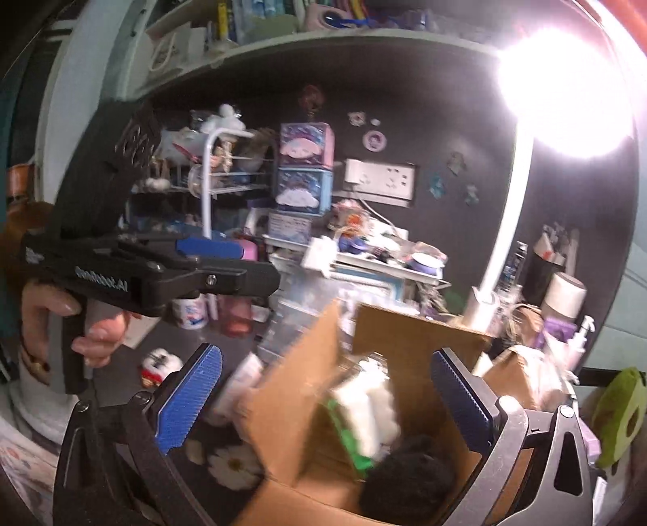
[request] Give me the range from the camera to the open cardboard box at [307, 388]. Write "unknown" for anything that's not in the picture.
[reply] 18.4 centimeters
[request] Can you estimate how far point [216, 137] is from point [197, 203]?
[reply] 37.6 centimeters
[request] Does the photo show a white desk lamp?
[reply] yes
